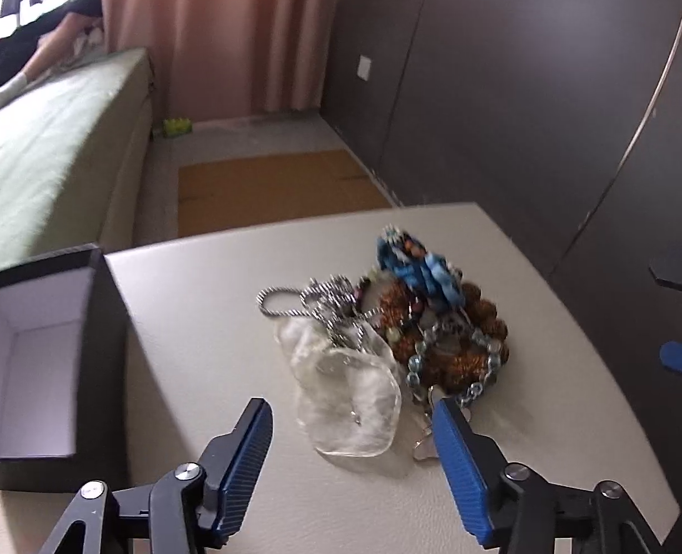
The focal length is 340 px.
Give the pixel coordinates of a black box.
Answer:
(23,368)

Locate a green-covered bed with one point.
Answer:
[31,151]

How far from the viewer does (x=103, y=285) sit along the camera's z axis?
14.8cm

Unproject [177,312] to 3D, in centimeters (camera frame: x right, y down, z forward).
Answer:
(-10.3, 2.0, 19.9)

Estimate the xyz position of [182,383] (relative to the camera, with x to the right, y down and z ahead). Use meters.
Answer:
(-0.087, 0.056, 0.167)

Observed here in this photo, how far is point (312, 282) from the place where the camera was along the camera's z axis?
22.6cm

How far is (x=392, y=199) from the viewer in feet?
3.731

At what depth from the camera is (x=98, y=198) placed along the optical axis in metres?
0.466

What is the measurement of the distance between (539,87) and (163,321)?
2.415 ft

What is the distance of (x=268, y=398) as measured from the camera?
17.0 cm

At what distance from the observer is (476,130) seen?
725mm

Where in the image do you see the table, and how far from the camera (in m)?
(337,540), 0.122 m

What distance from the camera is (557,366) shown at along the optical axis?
206 mm

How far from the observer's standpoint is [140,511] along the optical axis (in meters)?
0.056

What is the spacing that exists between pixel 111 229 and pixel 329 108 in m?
1.232

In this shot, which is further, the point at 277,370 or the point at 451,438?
the point at 277,370

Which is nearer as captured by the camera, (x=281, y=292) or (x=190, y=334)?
(x=190, y=334)

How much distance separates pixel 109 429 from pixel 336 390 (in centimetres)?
11.8

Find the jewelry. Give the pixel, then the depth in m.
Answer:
[392, 340], 0.185 m

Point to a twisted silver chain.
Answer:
(308,298)

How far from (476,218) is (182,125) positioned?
4.800ft

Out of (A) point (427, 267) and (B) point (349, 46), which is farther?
(B) point (349, 46)
